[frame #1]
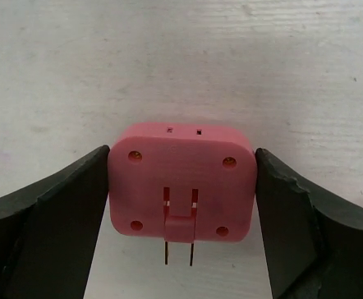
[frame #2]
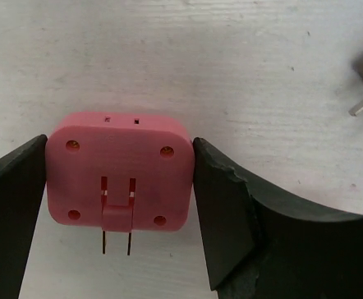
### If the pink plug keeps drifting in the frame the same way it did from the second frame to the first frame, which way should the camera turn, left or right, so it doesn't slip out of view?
Right

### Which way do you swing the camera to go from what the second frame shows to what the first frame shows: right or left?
Left

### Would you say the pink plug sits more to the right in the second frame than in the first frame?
No

